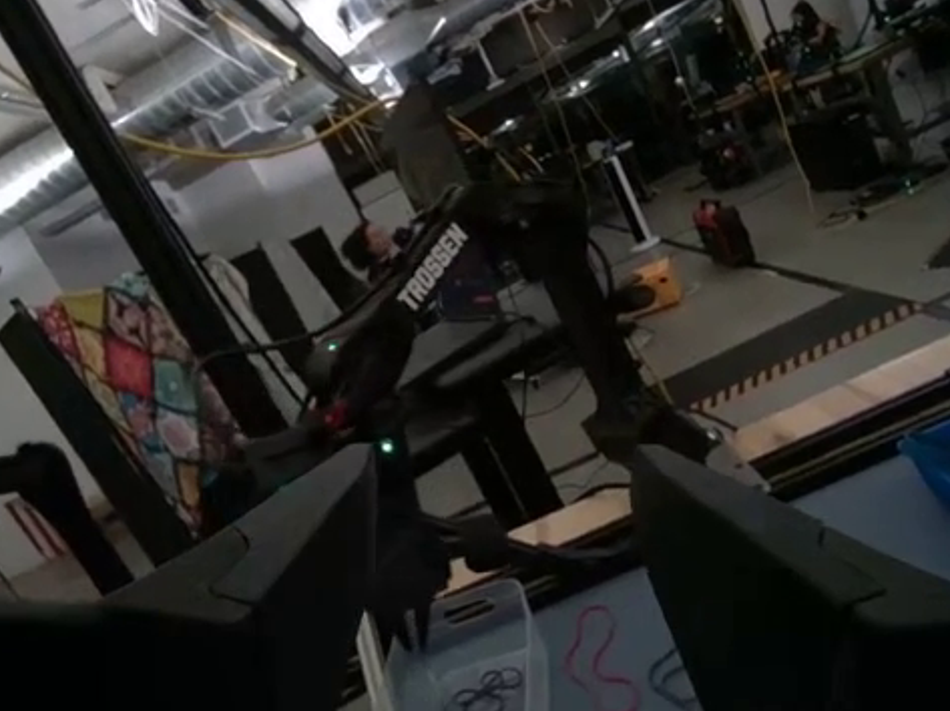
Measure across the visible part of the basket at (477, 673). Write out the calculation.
True size ≈ 15.7 cm
Edge pixels: (392, 648), (543, 648)
Size in the image = 543 - 392 = 151 px
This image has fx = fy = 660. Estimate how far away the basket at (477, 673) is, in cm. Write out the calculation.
Depth = focal length * true size / size in the image = 660 * 15.7 / 151 = 68.6 cm
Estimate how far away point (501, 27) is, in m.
4.91
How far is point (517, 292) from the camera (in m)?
1.44
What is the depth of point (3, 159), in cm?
430.4
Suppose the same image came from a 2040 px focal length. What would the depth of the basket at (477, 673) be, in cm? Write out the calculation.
Depth = focal length * true size / size in the image = 2040 * 15.7 / 151 = 212.1 cm
